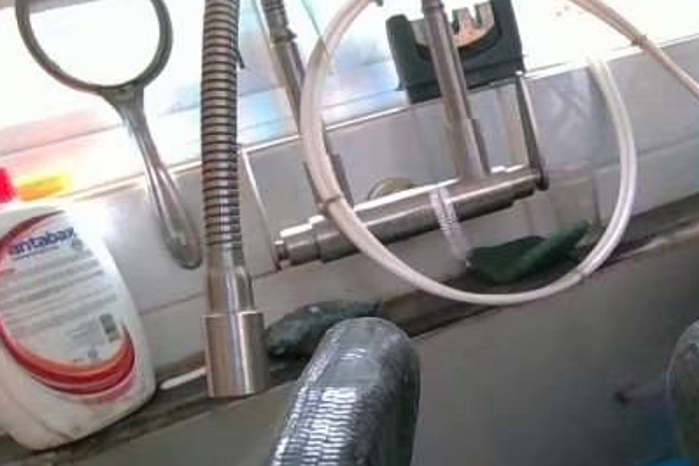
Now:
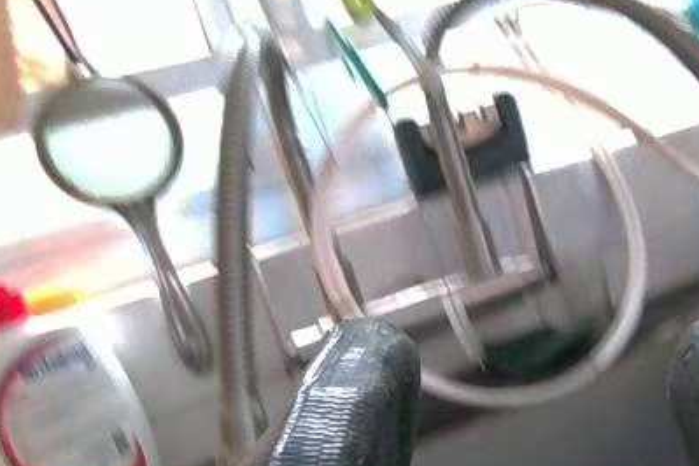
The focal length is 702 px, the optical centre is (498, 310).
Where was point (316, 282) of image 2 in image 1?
[306, 181]
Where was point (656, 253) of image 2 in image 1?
[646, 165]
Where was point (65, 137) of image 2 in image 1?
[48, 17]
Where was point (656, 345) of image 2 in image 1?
[642, 257]
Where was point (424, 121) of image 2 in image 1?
[417, 17]
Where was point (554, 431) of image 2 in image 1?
[538, 335]
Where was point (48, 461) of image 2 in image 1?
[37, 340]
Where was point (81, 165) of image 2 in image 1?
[65, 47]
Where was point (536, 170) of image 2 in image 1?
[530, 73]
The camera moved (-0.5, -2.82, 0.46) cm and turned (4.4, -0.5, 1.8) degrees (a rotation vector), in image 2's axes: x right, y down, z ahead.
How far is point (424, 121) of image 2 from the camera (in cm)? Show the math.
Match in image 1: (417, 17)
Lens distortion: small
Corrected for the turn = (417, 17) rotated by (-4.4, 0.5, -1.8) degrees = (417, 81)
Shift in y = 81 - 121 = -40 px
Pixels from centre = 81 - 310 = -229 px
Depth = (focal length * move down - pixels from centre * move ahead) / shift = (702 * (-2.82) - (-229) * 0.46) / (-40) = (-1979.64 - (-105.34)) / (-40) = -1874.3 / (-40) = 46.9 cm
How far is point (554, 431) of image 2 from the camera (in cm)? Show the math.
Match in image 1: (538, 335)
Lens distortion: small
Corrected for the turn = (538, 335) rotated by (-4.4, 0.5, -1.8) degrees = (546, 388)
Shift in y = 388 - 431 = -43 px
Pixels from centre = 388 - 310 = 78 px
Depth = (focal length * move down - pixels from centre * move ahead) / shift = (702 * (-2.82) - 78 * 0.46) / (-43) = (-1979.64 - 35.88) / (-43) = -2015.52 / (-43) = 46.9 cm
